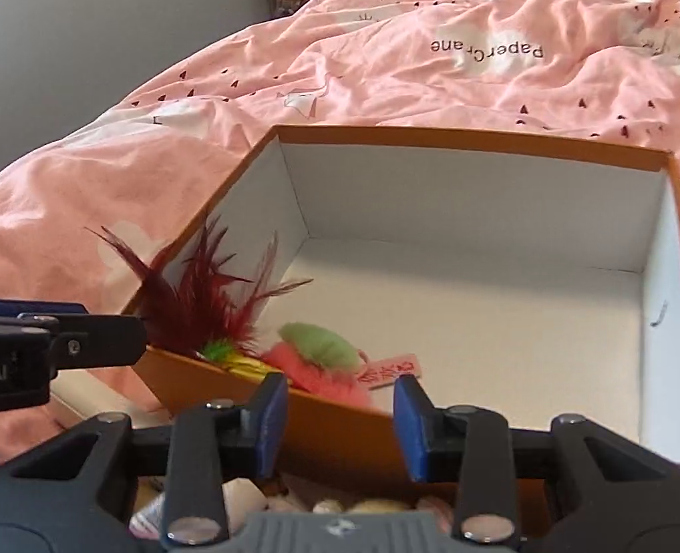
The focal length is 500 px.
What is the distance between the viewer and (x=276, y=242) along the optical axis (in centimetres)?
41.1

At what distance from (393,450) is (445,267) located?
8.51 inches

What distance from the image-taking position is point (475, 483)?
2.75 inches

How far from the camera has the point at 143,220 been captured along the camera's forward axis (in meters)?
0.449

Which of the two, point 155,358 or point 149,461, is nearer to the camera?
point 149,461

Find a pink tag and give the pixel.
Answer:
[391, 370]

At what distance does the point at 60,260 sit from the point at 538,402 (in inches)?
14.43

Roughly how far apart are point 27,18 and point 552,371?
1.685 m

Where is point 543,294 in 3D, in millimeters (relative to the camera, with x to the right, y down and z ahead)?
(155, 14, 359)

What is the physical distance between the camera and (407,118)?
1.682 ft

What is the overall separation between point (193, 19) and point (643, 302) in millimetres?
2010

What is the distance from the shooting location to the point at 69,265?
35.8 centimetres

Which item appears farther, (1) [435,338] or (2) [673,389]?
(1) [435,338]

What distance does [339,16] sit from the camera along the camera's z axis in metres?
0.874

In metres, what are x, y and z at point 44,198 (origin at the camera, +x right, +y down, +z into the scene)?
(-0.266, -0.069, 0.390)

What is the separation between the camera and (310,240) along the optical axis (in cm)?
45.2

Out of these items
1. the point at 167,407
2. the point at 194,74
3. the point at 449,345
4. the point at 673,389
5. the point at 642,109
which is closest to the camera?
the point at 673,389

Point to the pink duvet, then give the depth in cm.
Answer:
(485,38), 67.9 cm

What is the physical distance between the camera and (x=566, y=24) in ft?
2.181
